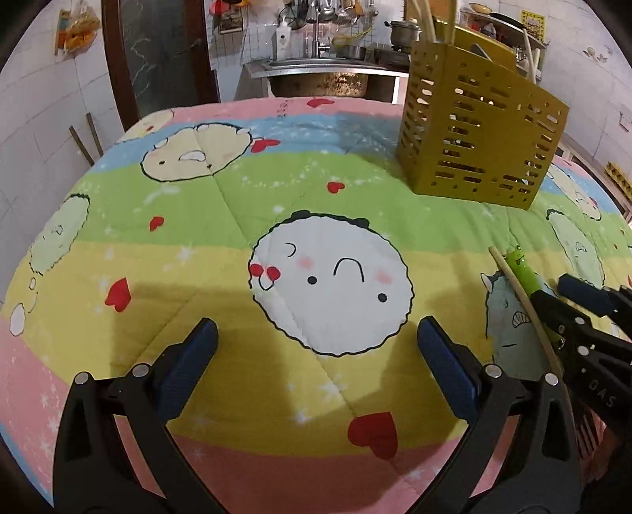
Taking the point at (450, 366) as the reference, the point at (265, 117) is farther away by 21 cm.
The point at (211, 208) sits 17 cm from the camera.
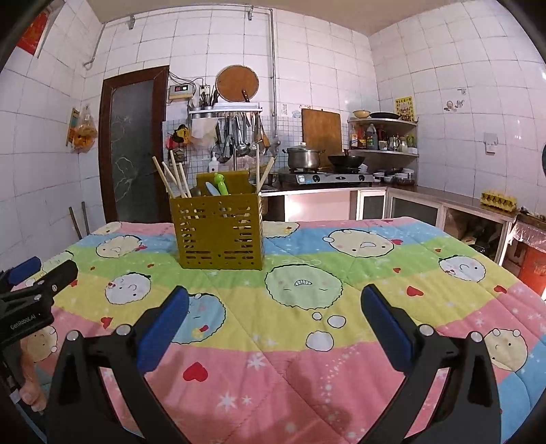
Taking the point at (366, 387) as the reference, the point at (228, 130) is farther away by 138 cm.
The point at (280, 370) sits 16 cm from the camera.
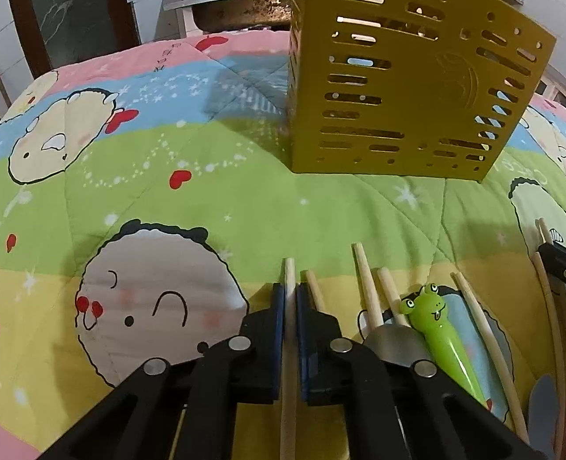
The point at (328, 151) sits 15 cm from the camera.
